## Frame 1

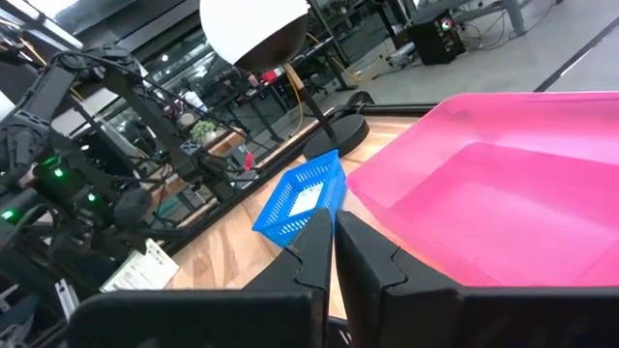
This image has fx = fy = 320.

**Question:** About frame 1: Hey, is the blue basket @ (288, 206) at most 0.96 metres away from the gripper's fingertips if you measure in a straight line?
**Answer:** yep

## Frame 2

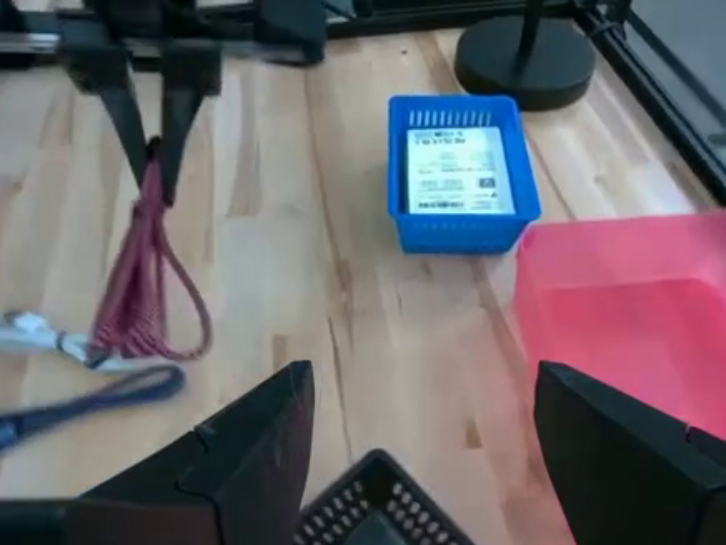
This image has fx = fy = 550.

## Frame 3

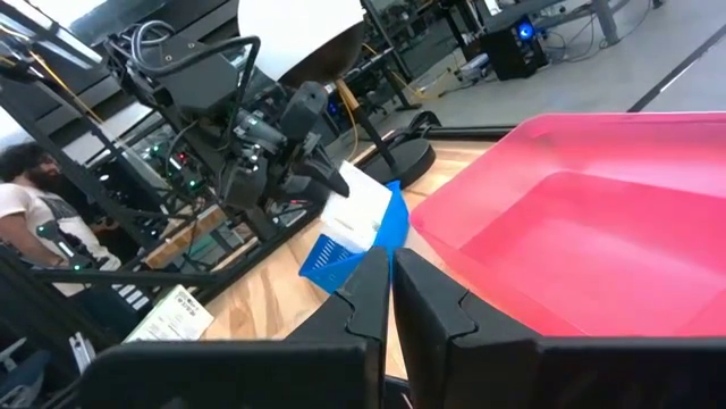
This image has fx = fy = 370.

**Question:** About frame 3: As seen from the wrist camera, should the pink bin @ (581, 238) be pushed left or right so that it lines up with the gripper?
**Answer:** left

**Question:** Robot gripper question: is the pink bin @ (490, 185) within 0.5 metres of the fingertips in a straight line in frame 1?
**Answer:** yep

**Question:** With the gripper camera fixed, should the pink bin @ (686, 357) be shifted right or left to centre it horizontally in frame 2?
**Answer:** left

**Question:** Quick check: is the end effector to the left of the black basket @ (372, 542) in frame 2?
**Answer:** nope

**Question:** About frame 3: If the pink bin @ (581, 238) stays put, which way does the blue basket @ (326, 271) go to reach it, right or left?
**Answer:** right

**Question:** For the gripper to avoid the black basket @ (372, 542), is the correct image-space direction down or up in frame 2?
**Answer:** up

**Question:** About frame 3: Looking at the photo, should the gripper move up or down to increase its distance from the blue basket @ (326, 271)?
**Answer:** up

